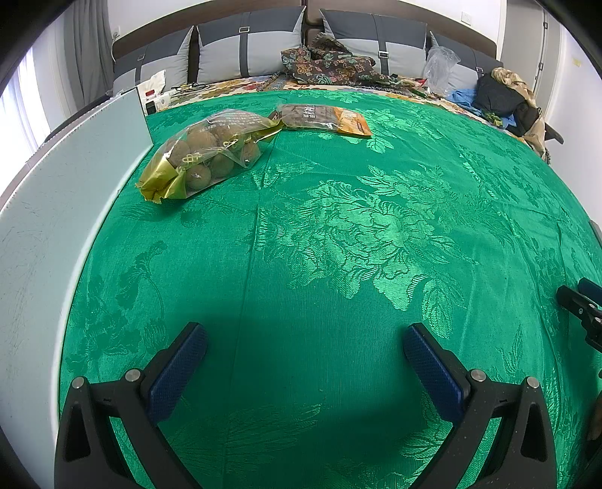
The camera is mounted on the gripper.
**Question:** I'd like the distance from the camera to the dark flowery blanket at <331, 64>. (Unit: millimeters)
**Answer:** The depth is 665 mm.

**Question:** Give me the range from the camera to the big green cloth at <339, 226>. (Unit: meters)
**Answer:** 0.155 m from the camera.

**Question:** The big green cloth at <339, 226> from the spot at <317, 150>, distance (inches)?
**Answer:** Around 4.3 in, point to point.

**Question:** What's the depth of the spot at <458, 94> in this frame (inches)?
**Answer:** Looks like 31.1 in.

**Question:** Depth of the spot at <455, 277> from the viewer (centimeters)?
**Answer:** I'd estimate 13.0 cm.

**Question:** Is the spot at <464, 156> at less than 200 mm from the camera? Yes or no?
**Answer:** No

